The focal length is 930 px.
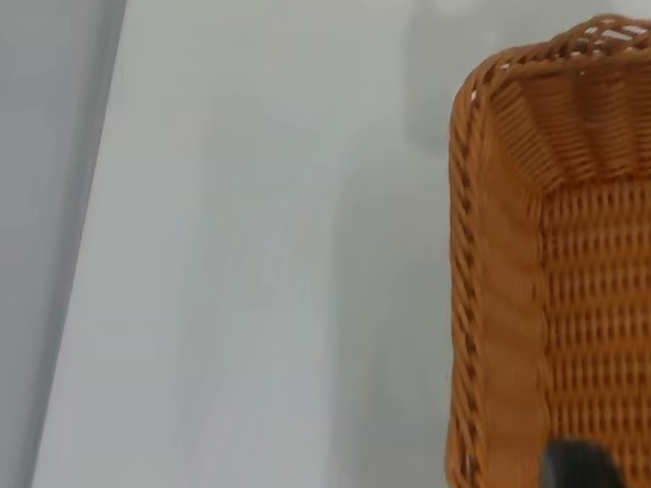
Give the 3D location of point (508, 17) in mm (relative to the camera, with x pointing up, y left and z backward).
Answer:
(142, -115, -591)

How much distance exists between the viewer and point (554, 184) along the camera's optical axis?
1.685ft

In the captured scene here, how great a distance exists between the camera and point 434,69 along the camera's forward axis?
599mm

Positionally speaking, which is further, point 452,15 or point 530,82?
point 452,15

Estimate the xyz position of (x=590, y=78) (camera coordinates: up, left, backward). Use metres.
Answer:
(0.077, -0.124, -0.435)

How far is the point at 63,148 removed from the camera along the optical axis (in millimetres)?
645

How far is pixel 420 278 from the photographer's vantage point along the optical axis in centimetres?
56.2

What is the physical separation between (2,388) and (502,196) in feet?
1.099

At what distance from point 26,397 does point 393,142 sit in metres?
0.288

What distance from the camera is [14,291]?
0.603 m

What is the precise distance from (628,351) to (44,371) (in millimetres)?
378

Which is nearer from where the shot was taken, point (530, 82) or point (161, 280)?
point (530, 82)

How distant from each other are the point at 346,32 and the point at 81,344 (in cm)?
27.1

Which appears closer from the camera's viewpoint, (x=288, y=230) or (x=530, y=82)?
(x=530, y=82)

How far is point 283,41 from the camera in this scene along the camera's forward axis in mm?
643

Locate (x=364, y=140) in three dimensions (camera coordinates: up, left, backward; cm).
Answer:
(6.6, -2.5, -60.1)

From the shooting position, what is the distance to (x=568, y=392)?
1.578 feet

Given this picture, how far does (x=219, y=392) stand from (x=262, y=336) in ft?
0.144

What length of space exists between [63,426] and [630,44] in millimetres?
418

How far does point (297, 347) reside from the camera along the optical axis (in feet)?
1.887

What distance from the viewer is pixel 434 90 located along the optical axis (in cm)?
59.5
